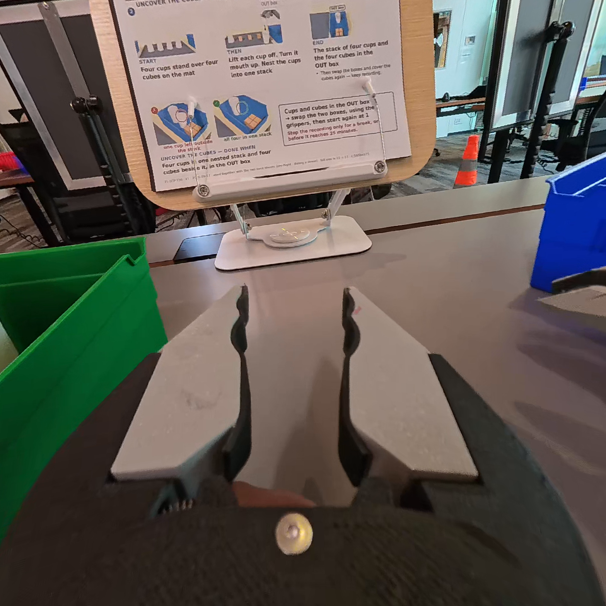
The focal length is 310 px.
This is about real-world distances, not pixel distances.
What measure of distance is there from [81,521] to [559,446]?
229 mm

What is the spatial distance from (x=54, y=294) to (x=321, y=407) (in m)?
0.247

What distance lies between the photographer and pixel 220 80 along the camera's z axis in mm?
330

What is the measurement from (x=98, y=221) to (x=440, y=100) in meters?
4.118

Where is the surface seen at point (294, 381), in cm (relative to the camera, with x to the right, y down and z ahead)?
(-0.7, 6.2, 24.2)

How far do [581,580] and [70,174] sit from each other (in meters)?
0.925

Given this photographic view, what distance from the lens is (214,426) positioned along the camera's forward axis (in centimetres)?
7.0

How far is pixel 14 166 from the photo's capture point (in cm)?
220.8

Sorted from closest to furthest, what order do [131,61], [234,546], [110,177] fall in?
[234,546] < [131,61] < [110,177]

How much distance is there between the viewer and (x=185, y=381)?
8.2cm

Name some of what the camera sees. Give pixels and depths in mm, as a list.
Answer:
- green bin (66, 347): 157 mm
- bare grey table (428, 327): 281 mm
- white stand (291, 243): 468 mm
- blue bin (600, 226): 254 mm

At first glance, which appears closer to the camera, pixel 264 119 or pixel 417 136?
pixel 264 119

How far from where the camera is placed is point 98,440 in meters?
0.066

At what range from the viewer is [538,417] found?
0.196 metres

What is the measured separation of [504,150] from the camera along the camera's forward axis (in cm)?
262.2

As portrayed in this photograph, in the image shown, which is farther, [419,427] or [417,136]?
[417,136]

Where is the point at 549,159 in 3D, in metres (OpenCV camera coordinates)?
(2.209, -1.274, 2.909)

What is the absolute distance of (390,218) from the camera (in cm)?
54.3
